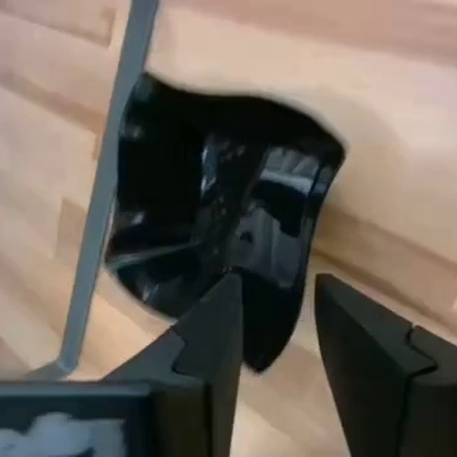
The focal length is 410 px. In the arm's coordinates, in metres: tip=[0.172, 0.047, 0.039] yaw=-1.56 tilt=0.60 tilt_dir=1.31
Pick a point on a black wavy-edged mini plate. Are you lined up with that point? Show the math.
Black wavy-edged mini plate: pixel (226, 205)
Where the gripper would land if lowered straight down: (356, 252)
Offset right in the picture ≈ -0.046 m
Offset up in the picture ≈ 0.015 m
Picture right, in the arm's axes = (cos(yaw), sin(yaw)) = (cos(-1.56), sin(-1.56)) = (0.011, -1.000)
Picture up, in the arm's axes = (-sin(yaw), cos(yaw)) = (1.000, 0.011)
Move = offset right × picture right + offset up × picture up = -0.046 × (0.011, -1.000) + 0.015 × (1.000, 0.011) = (0.014, 0.046) m
Goal = tip + move = (0.172, 0.047) + (0.014, 0.046) = (0.186, 0.093) m
Length of the move = √(0.014² + 0.046²) = 0.048 m
Lined up (within 0.02 m)? 0.048 ≥ 0.02, so no
